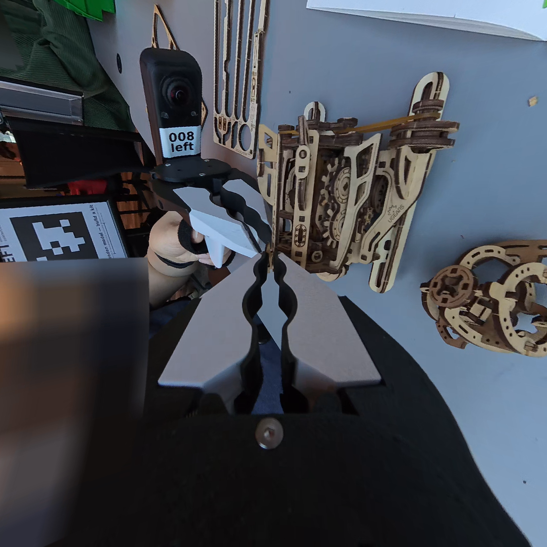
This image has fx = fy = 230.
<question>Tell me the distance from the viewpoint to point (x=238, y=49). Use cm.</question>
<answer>Estimated at 23 cm.</answer>
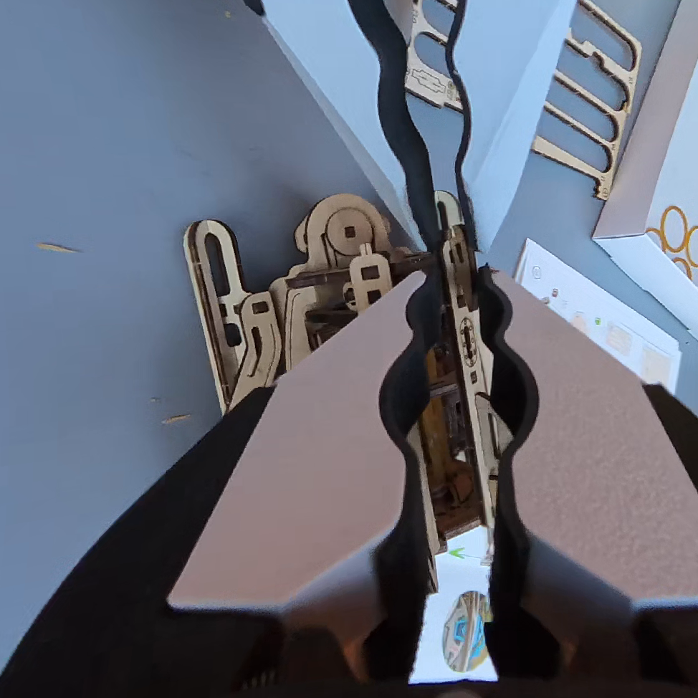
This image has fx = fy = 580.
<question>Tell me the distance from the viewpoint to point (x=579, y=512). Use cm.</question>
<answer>Estimated at 7 cm.</answer>
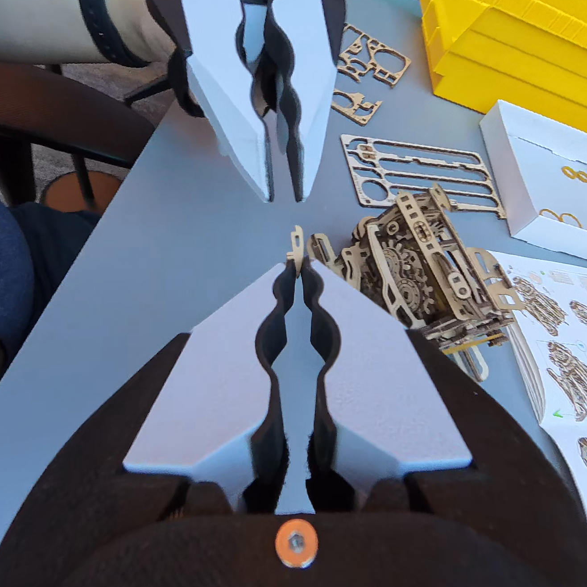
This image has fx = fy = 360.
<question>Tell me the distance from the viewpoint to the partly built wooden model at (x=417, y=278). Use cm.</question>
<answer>Estimated at 20 cm.</answer>
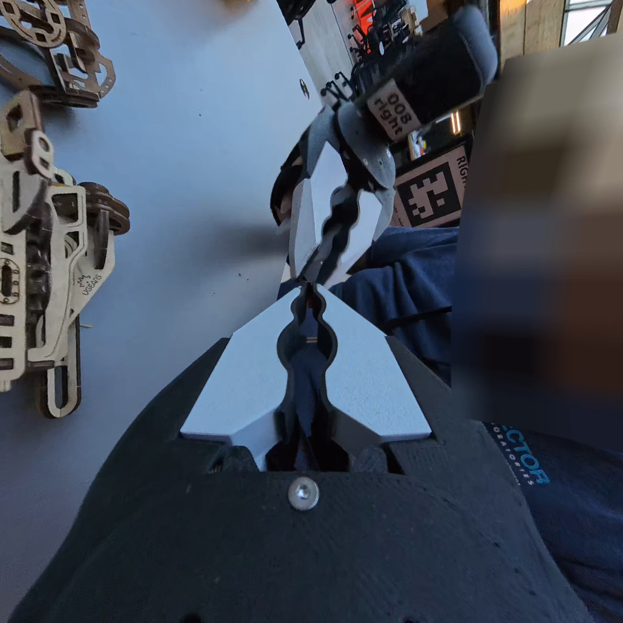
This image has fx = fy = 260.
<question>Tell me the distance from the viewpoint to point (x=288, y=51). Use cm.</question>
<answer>Estimated at 48 cm.</answer>
